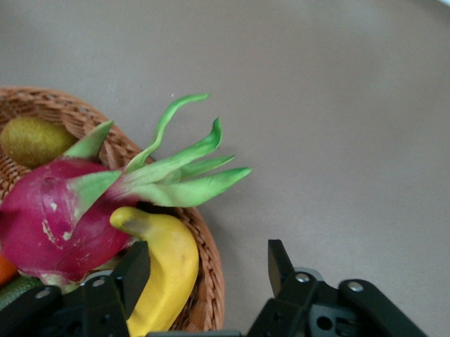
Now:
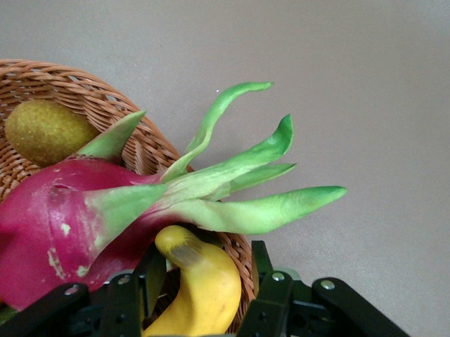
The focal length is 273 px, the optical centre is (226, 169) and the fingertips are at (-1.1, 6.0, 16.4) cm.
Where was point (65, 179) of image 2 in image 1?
[53, 173]
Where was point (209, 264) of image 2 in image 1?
[159, 228]
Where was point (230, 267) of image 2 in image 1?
[180, 227]
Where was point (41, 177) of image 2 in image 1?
[35, 173]
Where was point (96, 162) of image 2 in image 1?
[78, 161]
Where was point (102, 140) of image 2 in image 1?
[81, 144]
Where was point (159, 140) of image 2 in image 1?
[124, 140]
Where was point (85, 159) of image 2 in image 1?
[69, 159]
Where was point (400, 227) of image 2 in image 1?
[330, 191]
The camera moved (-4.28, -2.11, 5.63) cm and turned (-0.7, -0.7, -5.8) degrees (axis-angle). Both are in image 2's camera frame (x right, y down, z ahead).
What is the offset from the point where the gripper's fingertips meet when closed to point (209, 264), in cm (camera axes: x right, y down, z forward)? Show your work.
In image 1: (159, 228)
Lens distortion: small
Without the rotation = (159, 228) rotated by (0.7, 0.7, 5.8) degrees = (157, 217)
Shift in x = 157 - 209 = -52 px
Pixels from centre = 157 - 226 = -69 px
Depth = (focal length × move right - pixels from centre × move ahead) / shift = (273 × (-4.28) - (-69) × 5.63) / (-52) = (-1168.44 - (-388.47)) / (-52) = -779.97 / (-52) = 15.0 cm
Right of the camera = (x - centre x) × depth / focal length = (209 - 226) × 15.0 / 273 = -0.9 cm
Down from the camera = (y - centre y) × depth / focal length = (264 - 169) × 15.0 / 273 = 5.2 cm
Offset = (right, down, depth) - fingertips = (-0.9, 5.2, 15.0) - (-1.1, 6.0, 16.4) = (0.2, -0.8, -1.4) cm
Between the fingers? yes
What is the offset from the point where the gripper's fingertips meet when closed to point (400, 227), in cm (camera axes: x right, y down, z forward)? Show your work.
In image 1: (330, 191)
Lens distortion: small
Without the rotation = (330, 191) rotated by (0.7, 0.7, 5.8) degrees = (331, 198)
Shift in x = 331 - 400 = -69 px
Pixels from centre = 331 - 226 = 105 px
Depth = (focal length × move right - pixels from centre × move ahead) / shift = (273 × (-4.28) - 105 × 5.63) / (-69) = (-1168.44 - 591.15) / (-69) = -1759.59 / (-69) = 25.5 cm
Right of the camera ≈ 16.4 cm
Down from the camera ≈ 5.5 cm
Offset = (right, down, depth) - fingertips = (16.4, 5.5, 25.5) - (-1.1, 6.0, 16.4) = (17.5, -0.5, 9.1) cm
Between the fingers? no
